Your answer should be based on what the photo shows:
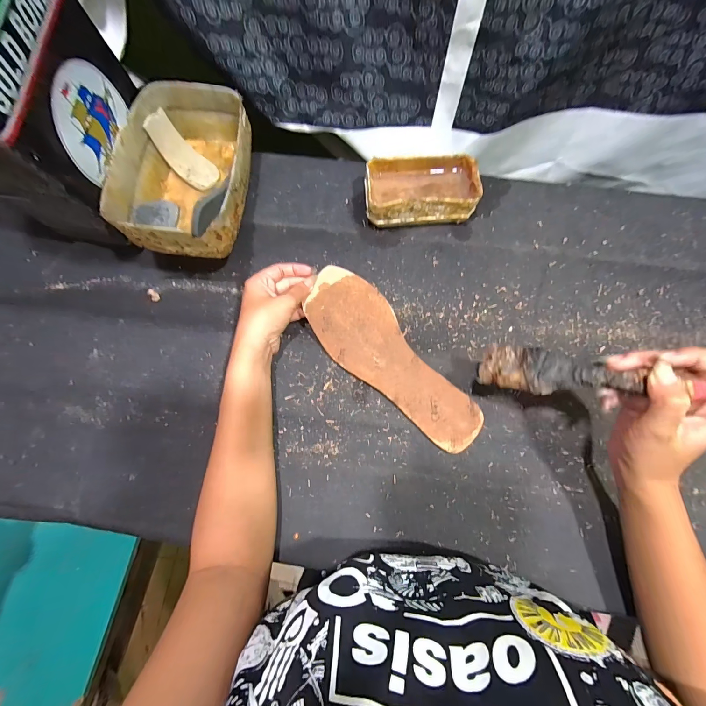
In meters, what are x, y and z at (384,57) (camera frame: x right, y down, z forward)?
(0.040, -0.372, 0.419)

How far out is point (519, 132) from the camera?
50.9cm

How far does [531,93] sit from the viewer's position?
0.43 metres

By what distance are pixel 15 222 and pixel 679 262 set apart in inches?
31.78

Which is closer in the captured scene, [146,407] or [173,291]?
[146,407]

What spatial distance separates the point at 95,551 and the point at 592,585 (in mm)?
814

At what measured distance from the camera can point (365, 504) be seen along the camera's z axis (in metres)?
0.34

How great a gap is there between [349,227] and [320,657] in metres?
0.39

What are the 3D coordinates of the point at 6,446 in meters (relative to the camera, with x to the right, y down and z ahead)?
(-0.368, 0.099, 0.353)

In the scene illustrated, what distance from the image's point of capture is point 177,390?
1.190 ft

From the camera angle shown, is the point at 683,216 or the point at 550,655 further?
the point at 683,216

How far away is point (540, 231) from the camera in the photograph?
402 mm

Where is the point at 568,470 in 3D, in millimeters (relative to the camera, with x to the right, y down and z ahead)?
(221, 121, 342)

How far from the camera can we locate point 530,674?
178 millimetres

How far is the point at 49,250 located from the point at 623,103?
0.81 meters

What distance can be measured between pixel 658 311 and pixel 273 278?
0.47 metres

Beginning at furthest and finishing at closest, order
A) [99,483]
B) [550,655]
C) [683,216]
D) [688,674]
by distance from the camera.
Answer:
[683,216] > [99,483] > [688,674] > [550,655]

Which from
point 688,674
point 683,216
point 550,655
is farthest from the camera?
point 683,216

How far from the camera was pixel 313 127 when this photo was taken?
1.572 ft

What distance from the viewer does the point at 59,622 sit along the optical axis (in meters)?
0.60

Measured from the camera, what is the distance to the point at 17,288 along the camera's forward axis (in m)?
0.40

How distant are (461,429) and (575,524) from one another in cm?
14.1

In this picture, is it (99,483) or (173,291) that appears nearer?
(99,483)
